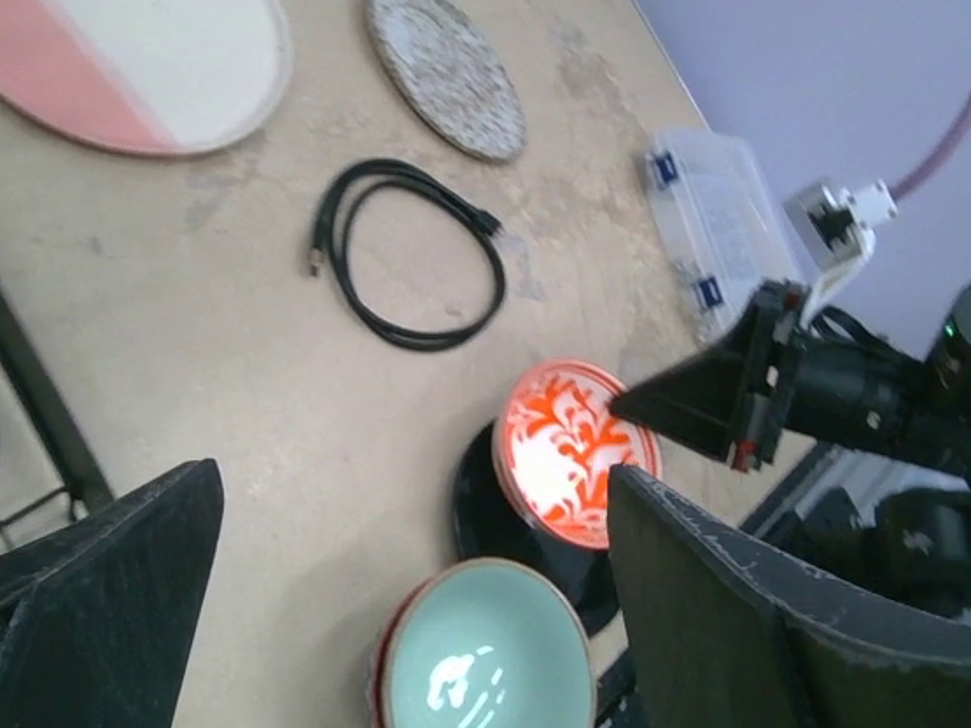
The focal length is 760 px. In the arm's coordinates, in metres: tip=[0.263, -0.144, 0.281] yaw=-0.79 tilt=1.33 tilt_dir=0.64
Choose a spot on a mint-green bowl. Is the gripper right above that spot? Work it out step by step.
Mint-green bowl: pixel (487, 679)
Spot straight below the gripper: (145, 615)
Error right in the picture ~ 0.170 m
Error up in the picture ~ -0.025 m
Picture right, in the arm's axes = (cos(yaw), sin(yaw)) = (cos(-0.79), sin(-0.79)) = (0.704, -0.710)
Picture up, in the arm's axes = (-sin(yaw), cos(yaw)) = (0.710, 0.704)
Move = error right * picture right + error up * picture up = 0.170 * (0.704, -0.710) + (-0.025) * (0.710, 0.704) = (0.102, -0.138) m
Goal = tip + move = (0.263, -0.144) + (0.102, -0.138) = (0.365, -0.282) m
Distance to move = sqrt(0.102**2 + (-0.138)**2) = 0.172 m
Lined up (within 0.02 m)? 0.172 >= 0.02, so no
